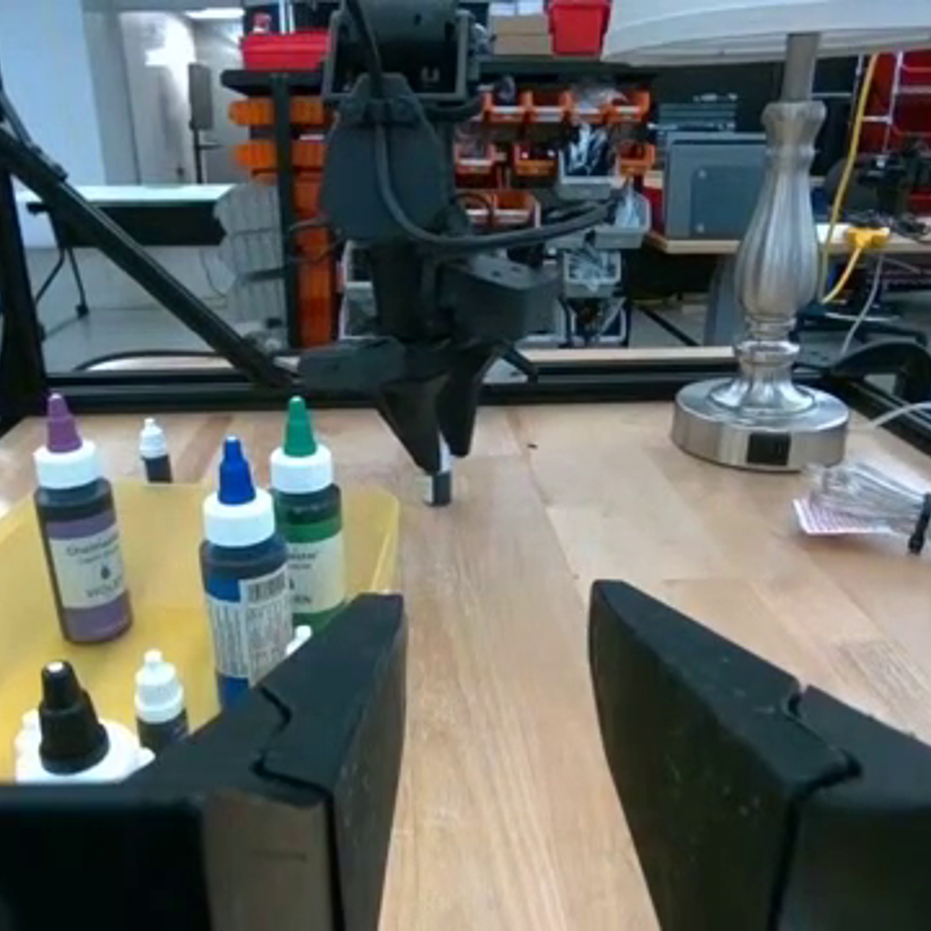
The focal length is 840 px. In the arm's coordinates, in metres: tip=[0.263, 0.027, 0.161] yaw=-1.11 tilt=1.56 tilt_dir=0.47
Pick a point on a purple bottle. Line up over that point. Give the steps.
Purple bottle: pixel (71, 500)
Going straight down, the gripper lands: below the picture
Gap right in the picture: about -0.171 m
Gap up in the picture: about 0.248 m
Picture right, in the arm's axes = (cos(yaw), sin(yaw)) = (cos(-1.11), sin(-1.11)) = (0.445, -0.896)
Picture up, in the arm's axes = (-sin(yaw), cos(yaw)) = (0.896, 0.445)
Move = gap right * picture right + gap up * picture up = -0.171 * (0.445, -0.896) + 0.248 * (0.896, 0.445) = (0.146, 0.264) m
Goal = tip + move = (0.263, 0.027) + (0.146, 0.264) = (0.409, 0.291) m
Distance to move = sqrt(0.146^2 + 0.264^2) = 0.302 m
Lined up already (within 0.02 m)? 0.302 >= 0.02, so no
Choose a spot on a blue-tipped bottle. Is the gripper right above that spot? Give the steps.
Blue-tipped bottle: pixel (244, 552)
Going straight down, the gripper lands: below the picture
Gap right in the picture: about -0.081 m
Gap up in the picture: about 0.188 m
Picture right, in the arm's axes = (cos(yaw), sin(yaw)) = (cos(-1.11), sin(-1.11)) = (0.445, -0.896)
Picture up, in the arm's axes = (-sin(yaw), cos(yaw)) = (0.896, 0.445)
Move = gap right * picture right + gap up * picture up = -0.081 * (0.445, -0.896) + 0.188 * (0.896, 0.445) = (0.132, 0.156) m
Goal = tip + move = (0.263, 0.027) + (0.132, 0.156) = (0.395, 0.183) m
Distance to move = sqrt(0.132^2 + 0.156^2) = 0.204 m
Lined up (within 0.02 m)? 0.204 >= 0.02, so no
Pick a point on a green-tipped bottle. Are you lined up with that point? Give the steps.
Green-tipped bottle: pixel (301, 464)
Going straight down, the gripper lands: below the picture
Gap right in the picture: about -0.066 m
Gap up in the picture: about 0.244 m
Picture right, in the arm's axes = (cos(yaw), sin(yaw)) = (cos(-1.11), sin(-1.11)) = (0.445, -0.896)
Picture up, in the arm's axes = (-sin(yaw), cos(yaw)) = (0.896, 0.445)
Move = gap right * picture right + gap up * picture up = -0.066 * (0.445, -0.896) + 0.244 * (0.896, 0.445) = (0.189, 0.168) m
Goal = tip + move = (0.263, 0.027) + (0.189, 0.168) = (0.452, 0.195) m
Distance to move = sqrt(0.189^2 + 0.168^2) = 0.253 m
Lined up (within 0.02 m)? 0.253 >= 0.02, so no
